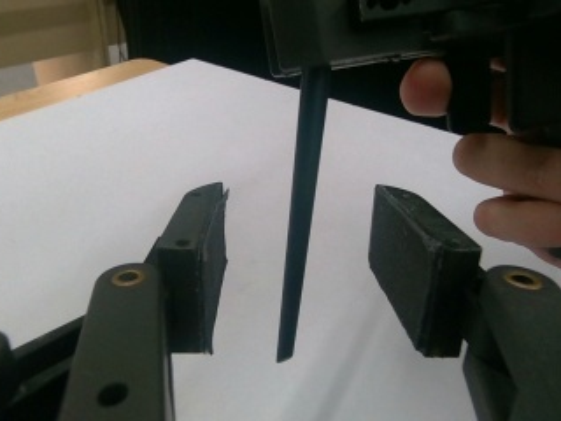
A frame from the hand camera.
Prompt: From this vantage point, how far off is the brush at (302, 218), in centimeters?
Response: 9.9 centimeters

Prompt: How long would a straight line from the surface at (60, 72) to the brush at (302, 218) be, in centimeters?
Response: 216.7 centimeters

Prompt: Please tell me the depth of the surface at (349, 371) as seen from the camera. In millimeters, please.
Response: 191 millimeters

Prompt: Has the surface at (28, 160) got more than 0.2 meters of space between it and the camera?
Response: yes

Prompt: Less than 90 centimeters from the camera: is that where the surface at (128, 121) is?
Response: yes

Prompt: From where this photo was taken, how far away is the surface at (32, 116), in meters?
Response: 0.356 meters

